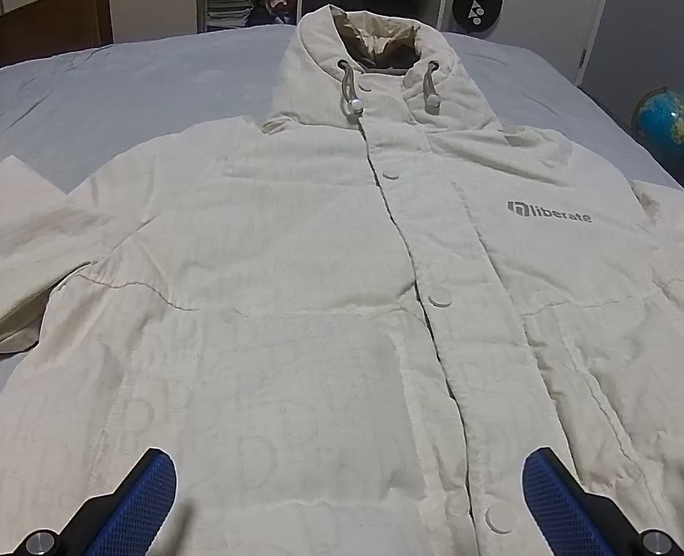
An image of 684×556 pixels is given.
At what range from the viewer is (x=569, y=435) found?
7.28 inches

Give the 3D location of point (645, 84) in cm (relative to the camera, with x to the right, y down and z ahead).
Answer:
(144.6, -100.7, 153.7)

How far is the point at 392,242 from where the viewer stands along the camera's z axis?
0.307 metres

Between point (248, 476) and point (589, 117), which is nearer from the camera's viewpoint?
point (248, 476)

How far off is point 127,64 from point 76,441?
2.854 feet

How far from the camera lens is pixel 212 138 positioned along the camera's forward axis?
0.387m

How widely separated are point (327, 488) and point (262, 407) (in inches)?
1.75

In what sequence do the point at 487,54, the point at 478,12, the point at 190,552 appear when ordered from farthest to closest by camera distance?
the point at 478,12
the point at 487,54
the point at 190,552

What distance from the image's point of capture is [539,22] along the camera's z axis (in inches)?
69.73

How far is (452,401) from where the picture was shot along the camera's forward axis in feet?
0.661

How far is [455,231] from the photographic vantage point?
1.038 ft

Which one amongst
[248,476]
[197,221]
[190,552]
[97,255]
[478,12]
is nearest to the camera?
[190,552]

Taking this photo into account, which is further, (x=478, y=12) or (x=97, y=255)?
(x=478, y=12)

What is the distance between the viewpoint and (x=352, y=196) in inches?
13.73

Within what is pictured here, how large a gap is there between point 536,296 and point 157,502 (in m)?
0.257

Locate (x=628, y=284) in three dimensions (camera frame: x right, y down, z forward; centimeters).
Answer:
(23.0, -0.2, 28.9)

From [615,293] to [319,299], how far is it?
0.225 metres

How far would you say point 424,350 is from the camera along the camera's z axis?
22.9 cm

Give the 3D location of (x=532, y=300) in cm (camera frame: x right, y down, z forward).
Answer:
(12.8, 1.2, 26.7)

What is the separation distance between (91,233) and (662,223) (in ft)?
1.707

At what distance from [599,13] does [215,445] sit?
2.667 m

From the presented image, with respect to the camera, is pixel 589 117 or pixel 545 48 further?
pixel 545 48

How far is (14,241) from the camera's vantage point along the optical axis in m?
0.248
